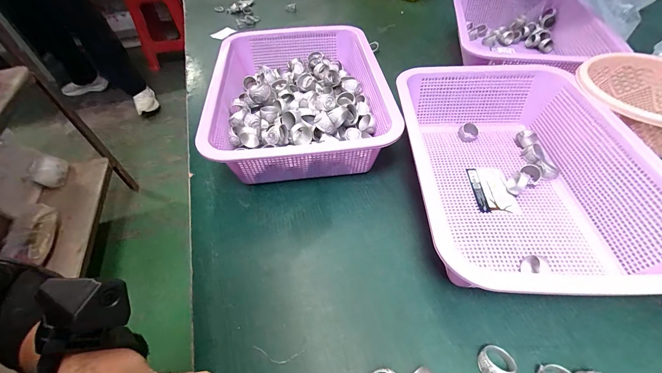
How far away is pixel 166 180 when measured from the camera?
4.061 feet

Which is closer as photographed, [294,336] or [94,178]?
[294,336]

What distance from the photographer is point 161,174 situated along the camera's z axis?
1251 mm

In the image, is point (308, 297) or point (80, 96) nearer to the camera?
point (308, 297)

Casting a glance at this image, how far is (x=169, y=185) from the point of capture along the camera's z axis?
48.24 inches

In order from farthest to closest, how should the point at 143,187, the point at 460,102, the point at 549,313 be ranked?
the point at 143,187, the point at 460,102, the point at 549,313

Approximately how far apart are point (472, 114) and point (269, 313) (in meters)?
0.378

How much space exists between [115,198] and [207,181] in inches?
42.97

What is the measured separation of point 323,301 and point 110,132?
1.619m

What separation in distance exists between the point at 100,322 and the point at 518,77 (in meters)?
0.508

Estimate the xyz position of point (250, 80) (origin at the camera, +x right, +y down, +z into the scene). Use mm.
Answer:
(-130, -171, 482)

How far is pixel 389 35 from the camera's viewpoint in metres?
0.658

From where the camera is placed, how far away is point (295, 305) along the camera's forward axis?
0.277 m

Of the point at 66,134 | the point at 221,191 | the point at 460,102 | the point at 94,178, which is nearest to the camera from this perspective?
the point at 221,191

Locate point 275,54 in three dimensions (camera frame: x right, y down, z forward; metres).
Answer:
(-0.094, -0.223, 0.501)

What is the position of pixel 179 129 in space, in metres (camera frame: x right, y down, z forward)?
(-0.707, -0.268, 1.392)

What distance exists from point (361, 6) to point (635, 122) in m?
0.673

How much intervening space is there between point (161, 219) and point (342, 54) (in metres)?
1.004

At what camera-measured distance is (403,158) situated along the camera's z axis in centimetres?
39.8

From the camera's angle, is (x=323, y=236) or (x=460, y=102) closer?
(x=323, y=236)

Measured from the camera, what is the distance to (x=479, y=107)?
427 mm

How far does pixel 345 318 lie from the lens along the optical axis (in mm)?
267

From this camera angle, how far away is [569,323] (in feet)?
0.860
